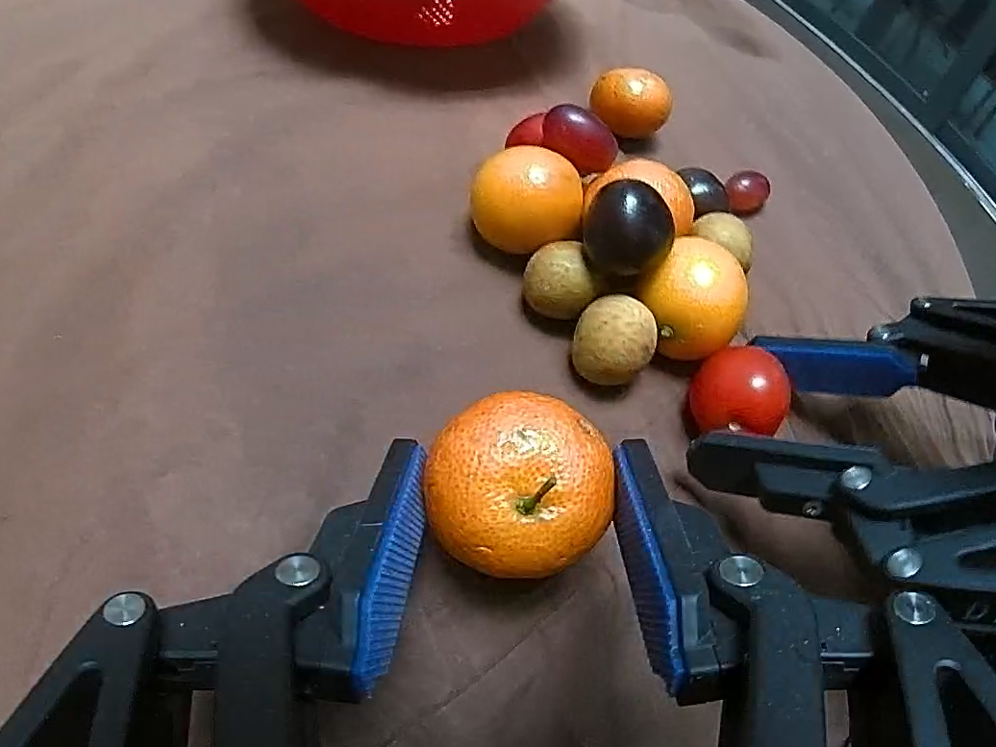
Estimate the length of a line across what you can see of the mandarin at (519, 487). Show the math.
Physical span ≈ 3.7 cm
Edge pixels: (519, 390), (519, 579)
Apparent span = 579 − 390 = 189 px
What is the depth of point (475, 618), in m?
0.131
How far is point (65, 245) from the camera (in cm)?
15.8
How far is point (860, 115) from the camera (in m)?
0.386
